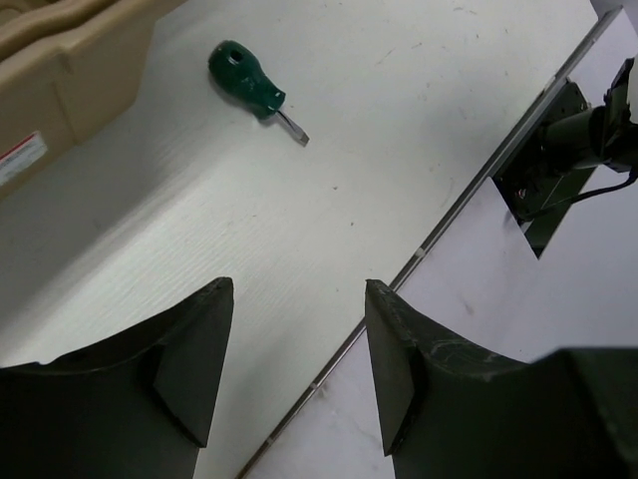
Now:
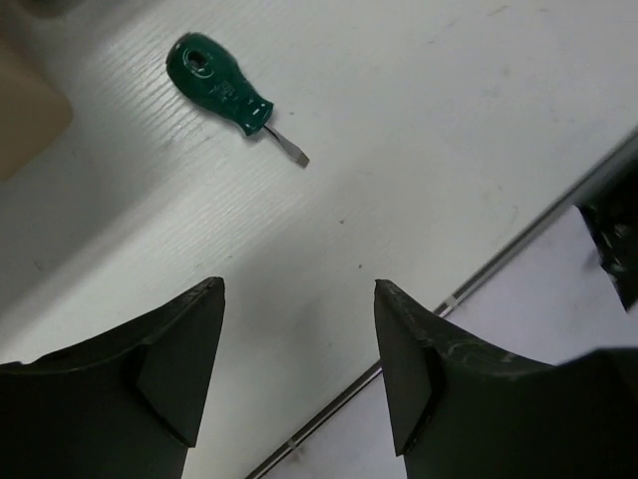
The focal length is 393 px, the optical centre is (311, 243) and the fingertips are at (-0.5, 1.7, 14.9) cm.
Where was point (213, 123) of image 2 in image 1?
[237, 110]
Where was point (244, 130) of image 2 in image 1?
[264, 112]
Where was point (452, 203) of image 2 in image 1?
[409, 175]
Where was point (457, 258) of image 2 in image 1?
[419, 217]
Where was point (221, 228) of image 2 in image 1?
[246, 191]
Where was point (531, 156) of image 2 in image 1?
[455, 142]
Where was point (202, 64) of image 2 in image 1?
[239, 59]
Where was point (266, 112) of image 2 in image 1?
[281, 98]
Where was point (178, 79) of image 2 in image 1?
[217, 73]
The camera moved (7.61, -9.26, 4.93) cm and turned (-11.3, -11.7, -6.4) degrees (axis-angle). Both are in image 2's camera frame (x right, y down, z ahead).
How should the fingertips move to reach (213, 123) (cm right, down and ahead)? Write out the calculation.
Match in image 1: (237, 110)
Lens distortion: small
Without the rotation = (237, 110) rotated by (11.3, 11.7, 6.4) degrees = (336, 15)
Shift in x = 336 - 213 = 123 px
Pixels from centre = 336 - 311 = 25 px
Depth = (focal length * move right - pixels from centre * move ahead) / shift = (393 * 7.61 - 25 * 4.93) / 123 = (2990.73 - 123.25) / 123 = 2867.48 / 123 = 23.3 cm
Right of the camera = (x - centre x) * depth / focal length = (213 - 311) * 23.3 / 393 = -5.8 cm
Down from the camera = (y - centre y) * depth / focal length = (123 - 243) * 23.3 / 393 = -7.1 cm
From the fingertips = (right, down, depth) - fingertips = (-5.8, -7.1, 23.3) - (-0.5, 1.7, 14.9) = (-5.3, -8.8, 8.4) cm
Between the fingers? no
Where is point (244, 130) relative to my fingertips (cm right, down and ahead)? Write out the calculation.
Match in image 1: (264, 112)
Lens distortion: small
Without the rotation = (264, 112) rotated by (11.3, 11.7, 6.4) degrees = (365, 18)
Shift in x = 365 - 244 = 121 px
Pixels from centre = 365 - 311 = 54 px
Depth = (focal length * move right - pixels from centre * move ahead) / shift = (393 * 7.61 - 54 * 4.93) / 121 = (2990.73 - 266.22) / 121 = 2724.51 / 121 = 22.5 cm
Right of the camera = (x - centre x) * depth / focal length = (244 - 311) * 22.5 / 393 = -3.8 cm
Down from the camera = (y - centre y) * depth / focal length = (130 - 243) * 22.5 / 393 = -6.5 cm
From the fingertips = (right, down, depth) - fingertips = (-3.8, -6.5, 22.5) - (-0.5, 1.7, 14.9) = (-3.3, -8.2, 7.6) cm
Between the fingers? no
